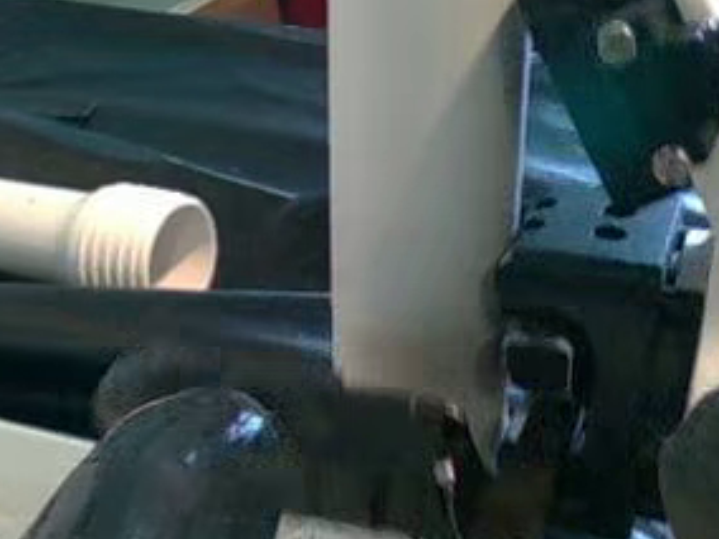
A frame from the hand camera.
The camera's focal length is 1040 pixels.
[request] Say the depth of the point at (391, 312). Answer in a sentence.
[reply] The distance between the camera and the point at (391, 312) comes out to 17.0 centimetres.
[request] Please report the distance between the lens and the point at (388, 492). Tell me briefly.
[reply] The point at (388, 492) is at a depth of 17.7 centimetres.
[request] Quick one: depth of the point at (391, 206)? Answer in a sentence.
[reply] The point at (391, 206) lies at roughly 16.2 centimetres from the camera.
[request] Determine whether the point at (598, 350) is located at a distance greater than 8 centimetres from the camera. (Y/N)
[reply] Y
